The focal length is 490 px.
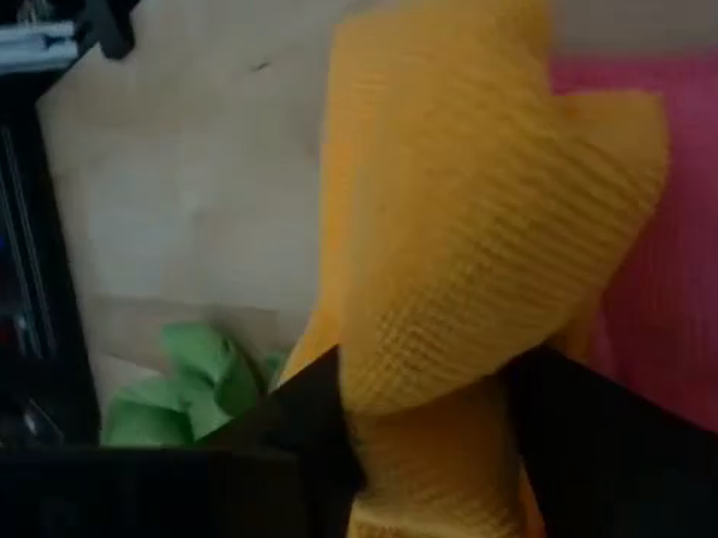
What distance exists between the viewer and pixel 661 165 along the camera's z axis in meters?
0.070

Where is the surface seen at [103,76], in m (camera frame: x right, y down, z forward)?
(-0.146, -0.111, 0.291)

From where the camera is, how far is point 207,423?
204 millimetres

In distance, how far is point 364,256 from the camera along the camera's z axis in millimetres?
76

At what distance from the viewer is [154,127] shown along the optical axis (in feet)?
0.833

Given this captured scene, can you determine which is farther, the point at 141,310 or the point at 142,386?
the point at 141,310

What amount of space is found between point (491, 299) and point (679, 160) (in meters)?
0.054

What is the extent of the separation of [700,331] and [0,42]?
39.0 cm

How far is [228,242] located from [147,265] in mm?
95

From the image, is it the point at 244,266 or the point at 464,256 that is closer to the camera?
the point at 464,256

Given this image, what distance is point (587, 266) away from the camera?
0.239ft

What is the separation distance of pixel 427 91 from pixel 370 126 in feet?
0.041

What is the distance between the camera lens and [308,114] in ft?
0.555

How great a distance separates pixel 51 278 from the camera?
39.9 centimetres

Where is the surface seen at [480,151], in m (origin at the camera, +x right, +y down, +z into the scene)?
(0.017, -0.016, 0.067)

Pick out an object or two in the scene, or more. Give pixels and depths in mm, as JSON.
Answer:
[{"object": "orange towel", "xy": [467, 224], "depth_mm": 69}]

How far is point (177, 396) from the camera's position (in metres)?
0.229

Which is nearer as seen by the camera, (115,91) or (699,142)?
(699,142)
